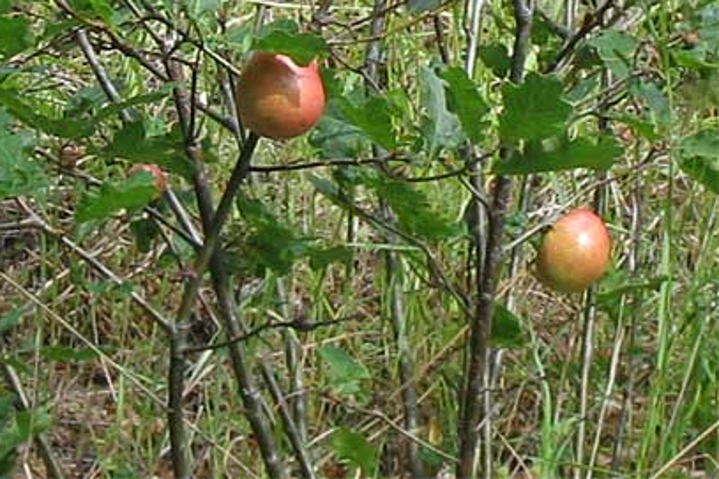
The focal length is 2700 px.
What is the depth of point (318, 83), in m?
2.012
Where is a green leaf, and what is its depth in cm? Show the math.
Pixel: (562, 156)
Endpoints: (495, 165), (622, 149)
Size in the image = √((622 − 495)² + (165 − 149)²) = 128 px
Actual size ≈ 9.5 cm
Depth = focal length × actual size / size in the image = 2700 × 9.5 / 128 = 200.4 cm
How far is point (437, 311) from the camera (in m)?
2.812
